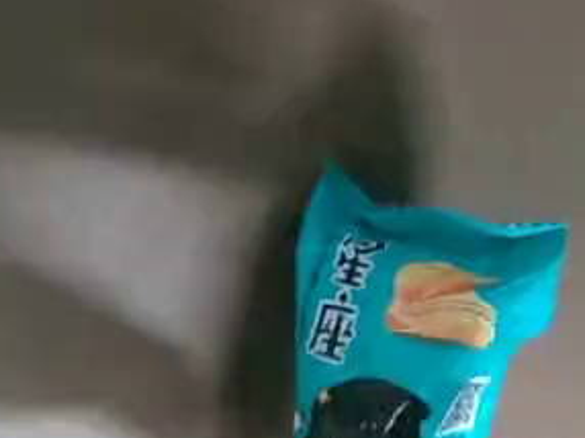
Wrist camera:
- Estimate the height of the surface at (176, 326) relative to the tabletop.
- about 0 centimetres
